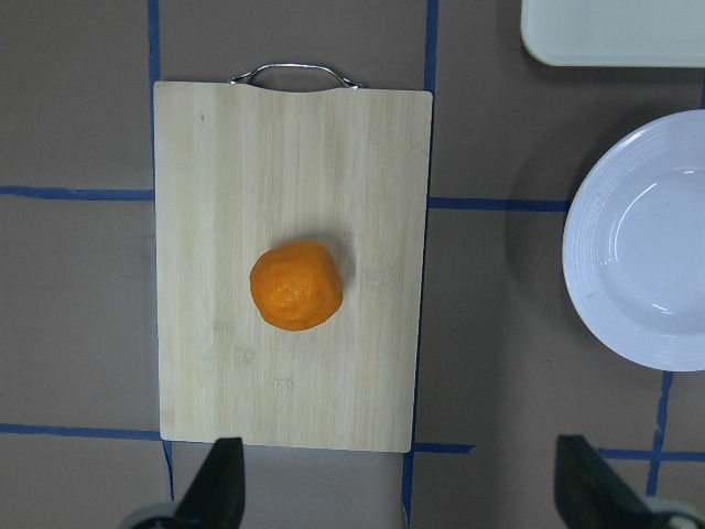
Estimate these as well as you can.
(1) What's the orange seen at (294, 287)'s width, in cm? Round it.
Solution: About 7 centimeters.
